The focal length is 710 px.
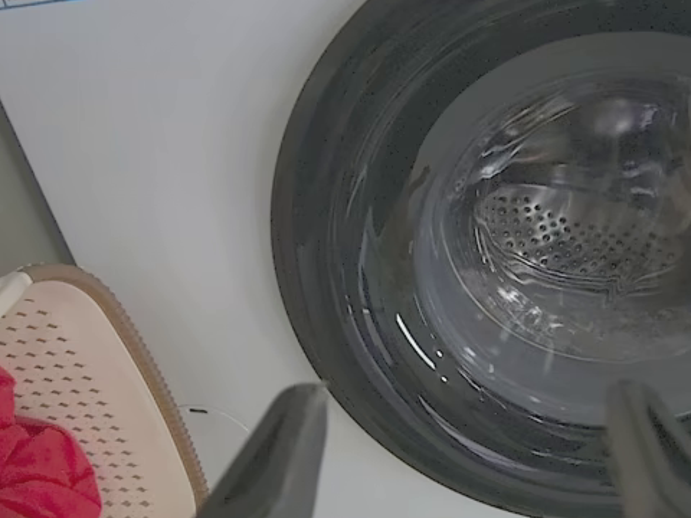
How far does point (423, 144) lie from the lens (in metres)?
0.513

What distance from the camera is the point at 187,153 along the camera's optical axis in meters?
0.582

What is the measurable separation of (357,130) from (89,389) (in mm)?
296

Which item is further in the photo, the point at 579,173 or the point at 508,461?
the point at 508,461

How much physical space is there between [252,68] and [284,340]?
0.238 meters

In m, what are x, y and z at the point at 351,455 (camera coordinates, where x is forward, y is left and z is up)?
(0.694, -0.005, -0.192)

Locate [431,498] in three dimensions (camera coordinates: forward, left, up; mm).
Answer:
(697, -82, -239)

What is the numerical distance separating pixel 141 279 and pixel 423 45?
1.128 feet

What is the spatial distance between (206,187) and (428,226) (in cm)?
17.7

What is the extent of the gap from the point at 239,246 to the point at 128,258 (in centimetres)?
11.0

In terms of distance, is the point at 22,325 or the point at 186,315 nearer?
the point at 22,325

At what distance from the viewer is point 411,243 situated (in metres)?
0.559

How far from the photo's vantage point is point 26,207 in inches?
25.92

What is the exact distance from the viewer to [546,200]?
54.3 centimetres

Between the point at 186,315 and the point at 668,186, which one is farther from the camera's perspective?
the point at 186,315

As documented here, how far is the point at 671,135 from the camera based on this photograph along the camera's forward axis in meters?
0.485

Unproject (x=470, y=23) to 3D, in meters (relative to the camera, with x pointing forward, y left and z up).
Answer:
(0.443, -0.076, 0.146)

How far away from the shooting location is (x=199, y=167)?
58.4cm

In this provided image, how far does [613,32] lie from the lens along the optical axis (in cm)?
42.7

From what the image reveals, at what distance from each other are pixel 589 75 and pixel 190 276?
1.220 ft

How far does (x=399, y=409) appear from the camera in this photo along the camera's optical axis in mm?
616
